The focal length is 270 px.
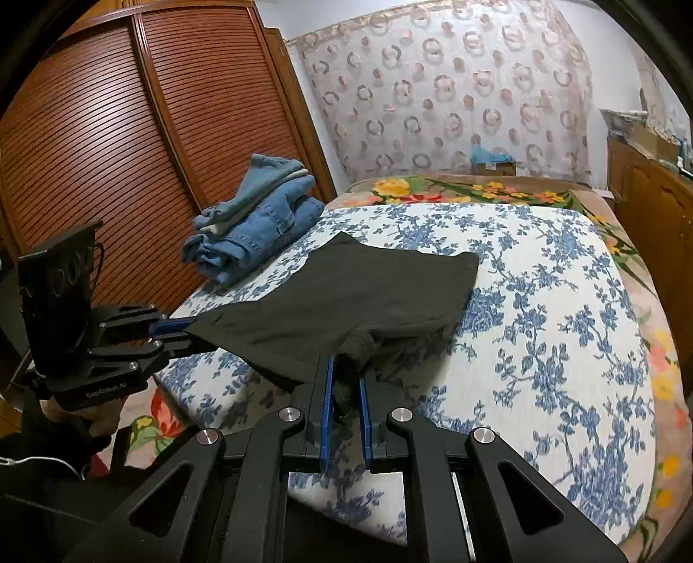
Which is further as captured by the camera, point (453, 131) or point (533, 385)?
point (453, 131)

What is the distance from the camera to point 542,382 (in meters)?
0.17

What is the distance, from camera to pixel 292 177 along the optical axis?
0.48 m

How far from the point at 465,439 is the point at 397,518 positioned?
0.12m

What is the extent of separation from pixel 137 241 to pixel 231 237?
0.62 metres

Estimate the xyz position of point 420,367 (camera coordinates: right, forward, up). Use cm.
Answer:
(6.8, 22.6, -6.1)

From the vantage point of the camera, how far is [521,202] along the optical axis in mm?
929

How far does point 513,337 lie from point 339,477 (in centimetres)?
19.4

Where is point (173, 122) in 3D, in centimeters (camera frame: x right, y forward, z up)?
(-63.4, 69.8, 65.5)

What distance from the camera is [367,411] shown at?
84mm

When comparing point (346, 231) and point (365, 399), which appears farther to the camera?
point (346, 231)

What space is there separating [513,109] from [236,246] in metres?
2.06

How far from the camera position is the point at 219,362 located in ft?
1.01

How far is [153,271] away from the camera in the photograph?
0.79 meters

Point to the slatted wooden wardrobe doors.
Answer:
(130, 130)

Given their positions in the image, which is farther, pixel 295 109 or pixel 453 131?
pixel 453 131

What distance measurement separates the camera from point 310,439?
0.234 ft

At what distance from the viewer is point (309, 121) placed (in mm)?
2002
